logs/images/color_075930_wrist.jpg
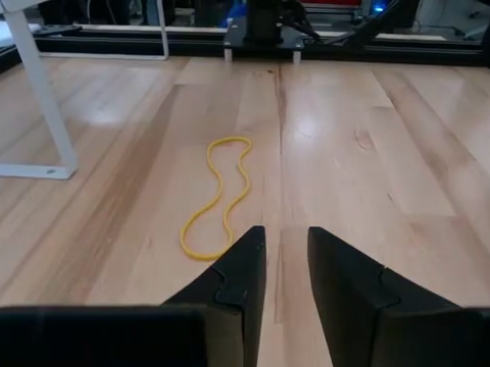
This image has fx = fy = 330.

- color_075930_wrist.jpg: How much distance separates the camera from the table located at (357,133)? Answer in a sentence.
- The camera sees the table located at (357,133) at a depth of 33.9 cm.
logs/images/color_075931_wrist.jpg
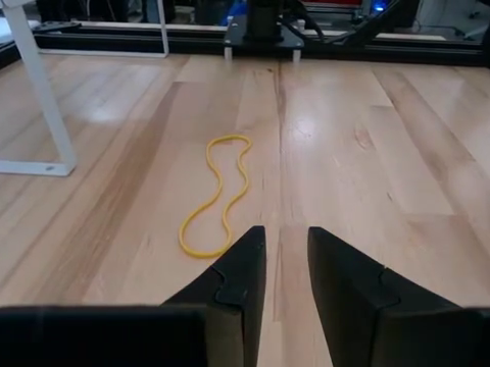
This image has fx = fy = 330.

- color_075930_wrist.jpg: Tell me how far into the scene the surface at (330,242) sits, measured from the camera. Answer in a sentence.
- Along the camera's viewing axis, the surface at (330,242) is 9.0 cm out.
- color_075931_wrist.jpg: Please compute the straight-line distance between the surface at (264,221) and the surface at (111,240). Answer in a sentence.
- Measured point to point, the surface at (264,221) and the surface at (111,240) are 10.5 cm apart.
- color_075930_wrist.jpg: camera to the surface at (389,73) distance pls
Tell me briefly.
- The surface at (389,73) is at a depth of 48.4 cm.
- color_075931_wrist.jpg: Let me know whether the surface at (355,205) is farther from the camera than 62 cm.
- no
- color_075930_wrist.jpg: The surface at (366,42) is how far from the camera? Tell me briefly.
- The depth at the surface at (366,42) is 50.4 cm.
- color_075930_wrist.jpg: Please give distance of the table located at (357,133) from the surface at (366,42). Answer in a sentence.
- The direct distance between the table located at (357,133) and the surface at (366,42) works out to 24.5 cm.
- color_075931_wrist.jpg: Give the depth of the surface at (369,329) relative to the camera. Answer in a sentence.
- The surface at (369,329) appears at a camera distance of 6.0 cm.
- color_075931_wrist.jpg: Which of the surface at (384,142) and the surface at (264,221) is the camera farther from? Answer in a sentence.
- For the surface at (384,142) versus the surface at (264,221), the deeper object is the surface at (384,142).
